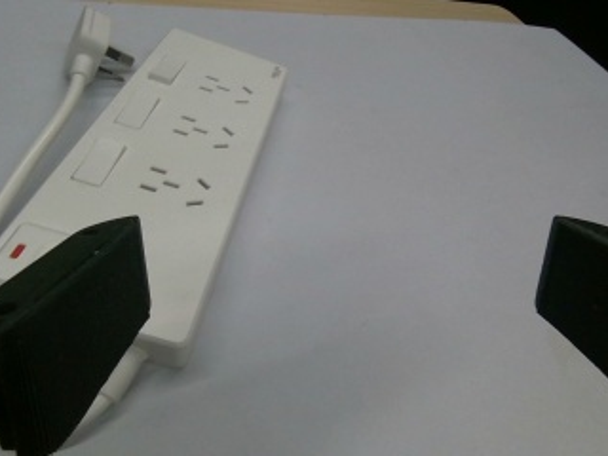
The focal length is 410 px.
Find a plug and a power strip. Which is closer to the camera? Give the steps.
Plug: at (97, 61), depth ~ 25.0 cm
Power strip: at (160, 162), depth ~ 21.2 cm
Compare the depths: 21.2 < 25.0
Closer to the camera: power strip
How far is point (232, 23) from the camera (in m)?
0.356
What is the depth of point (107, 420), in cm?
16.0
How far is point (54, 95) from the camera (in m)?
0.250
